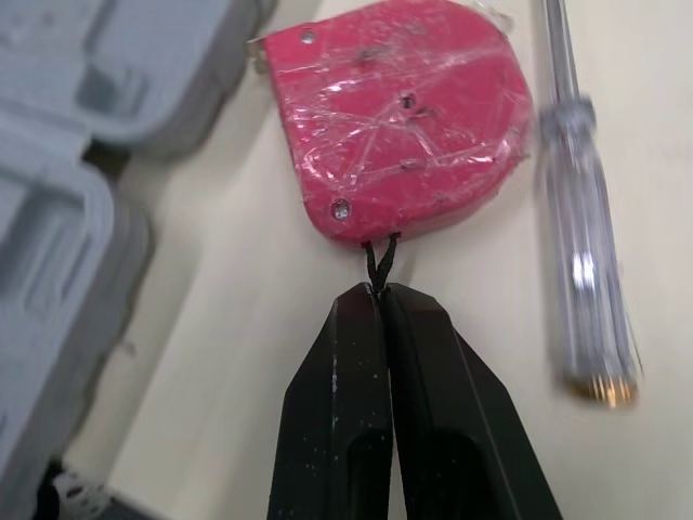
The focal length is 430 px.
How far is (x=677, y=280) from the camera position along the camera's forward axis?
95mm

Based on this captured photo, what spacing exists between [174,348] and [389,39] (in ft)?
0.306

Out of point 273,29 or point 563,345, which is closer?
point 563,345

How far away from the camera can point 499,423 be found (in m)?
0.061

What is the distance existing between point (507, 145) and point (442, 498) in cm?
7.1

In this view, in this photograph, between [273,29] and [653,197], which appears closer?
[653,197]

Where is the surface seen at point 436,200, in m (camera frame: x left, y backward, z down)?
(-0.020, -0.093, -0.014)

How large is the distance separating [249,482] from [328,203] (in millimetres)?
68

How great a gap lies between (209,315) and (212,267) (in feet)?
0.042

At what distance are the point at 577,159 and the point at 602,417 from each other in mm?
60

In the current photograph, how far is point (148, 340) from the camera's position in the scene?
0.110m

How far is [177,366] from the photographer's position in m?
0.108

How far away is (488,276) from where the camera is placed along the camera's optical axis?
0.103 meters

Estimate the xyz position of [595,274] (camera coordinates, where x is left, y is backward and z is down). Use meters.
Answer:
(-0.056, -0.095, 0.002)

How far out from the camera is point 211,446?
4.06 inches

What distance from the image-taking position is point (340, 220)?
0.094 m

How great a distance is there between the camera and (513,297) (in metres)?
0.101

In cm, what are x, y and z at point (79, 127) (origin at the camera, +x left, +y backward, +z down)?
(6.6, -10.4, -3.4)

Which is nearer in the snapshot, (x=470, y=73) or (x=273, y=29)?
(x=470, y=73)

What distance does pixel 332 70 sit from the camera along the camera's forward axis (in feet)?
0.328

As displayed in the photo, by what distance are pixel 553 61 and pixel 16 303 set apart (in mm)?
155
